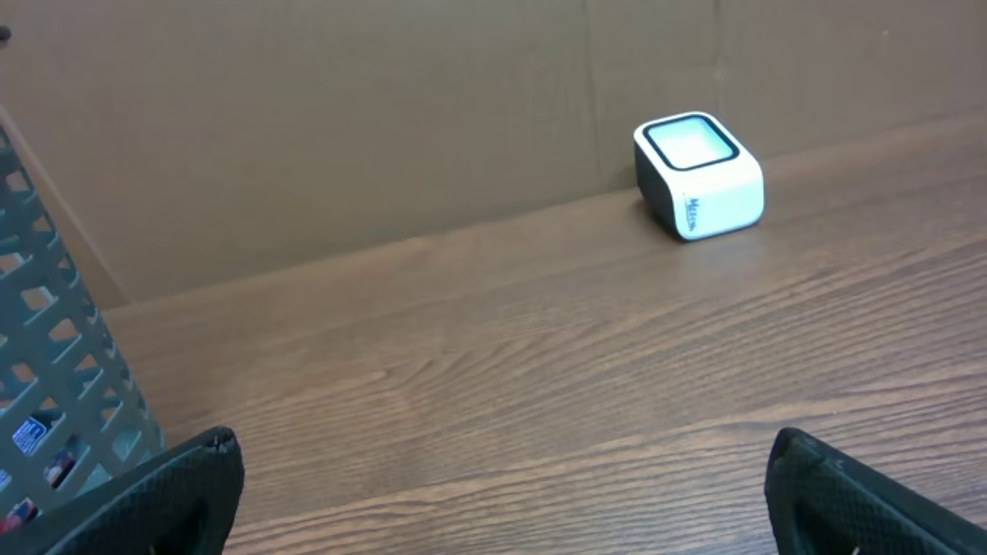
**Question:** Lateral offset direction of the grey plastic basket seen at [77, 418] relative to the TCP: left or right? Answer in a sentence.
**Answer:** To reach the grey plastic basket seen at [77, 418], the hand has to go left.

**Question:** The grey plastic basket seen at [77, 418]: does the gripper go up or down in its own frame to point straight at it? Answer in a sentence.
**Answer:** To aim directly at the grey plastic basket seen at [77, 418], the end effector must shift, in its own frame, down.

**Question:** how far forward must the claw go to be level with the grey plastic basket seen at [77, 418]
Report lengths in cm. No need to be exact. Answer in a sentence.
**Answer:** For the fingertips to be even with the grey plastic basket seen at [77, 418], the arm must advance 12 cm.

